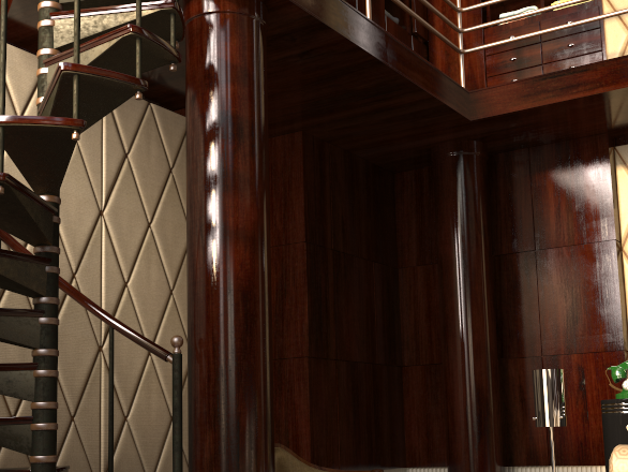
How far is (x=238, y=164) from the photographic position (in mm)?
3459

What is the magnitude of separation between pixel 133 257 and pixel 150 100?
85 centimetres

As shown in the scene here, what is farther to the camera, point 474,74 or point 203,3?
point 474,74

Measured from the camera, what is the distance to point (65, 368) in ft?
12.6

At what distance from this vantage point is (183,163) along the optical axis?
4.66 meters

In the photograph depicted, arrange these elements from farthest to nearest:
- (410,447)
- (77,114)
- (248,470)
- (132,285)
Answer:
(410,447) → (132,285) → (248,470) → (77,114)

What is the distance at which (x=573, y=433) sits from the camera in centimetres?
513

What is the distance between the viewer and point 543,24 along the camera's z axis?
581cm

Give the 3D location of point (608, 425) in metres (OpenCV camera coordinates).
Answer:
(0.94, 0.61, 3.00)

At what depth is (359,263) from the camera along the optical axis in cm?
549

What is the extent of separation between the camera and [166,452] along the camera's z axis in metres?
4.25

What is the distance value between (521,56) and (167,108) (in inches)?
91.2

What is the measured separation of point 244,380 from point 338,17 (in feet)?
5.22

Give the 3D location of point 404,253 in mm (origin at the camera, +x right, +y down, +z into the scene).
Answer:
(562, 111, 5890)

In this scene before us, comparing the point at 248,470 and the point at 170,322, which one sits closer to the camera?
the point at 248,470

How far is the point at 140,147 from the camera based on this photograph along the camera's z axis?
4.40m

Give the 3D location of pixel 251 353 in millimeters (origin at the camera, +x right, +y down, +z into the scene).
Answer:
(-221, 413, 3332)

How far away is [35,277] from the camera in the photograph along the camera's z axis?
3.03m

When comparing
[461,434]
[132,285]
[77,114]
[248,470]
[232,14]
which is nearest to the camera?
[77,114]

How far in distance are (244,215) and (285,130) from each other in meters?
1.79

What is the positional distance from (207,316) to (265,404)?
0.37 metres

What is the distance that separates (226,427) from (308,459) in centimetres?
164

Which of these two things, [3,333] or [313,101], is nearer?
[3,333]
